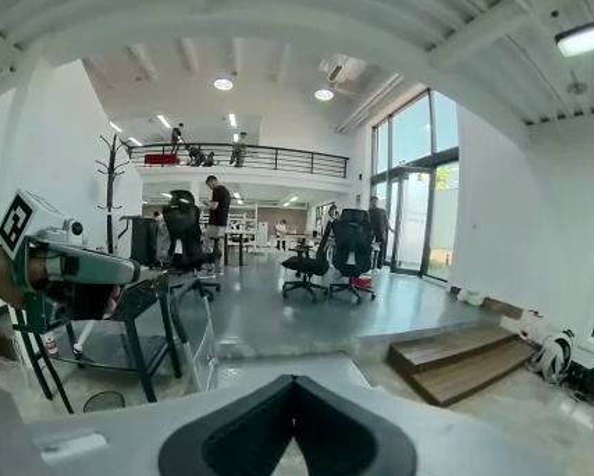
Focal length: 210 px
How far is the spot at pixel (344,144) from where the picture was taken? 7.50 m
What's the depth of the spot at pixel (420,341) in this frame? 1.67 m
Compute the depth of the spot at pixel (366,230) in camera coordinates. 2.29 m
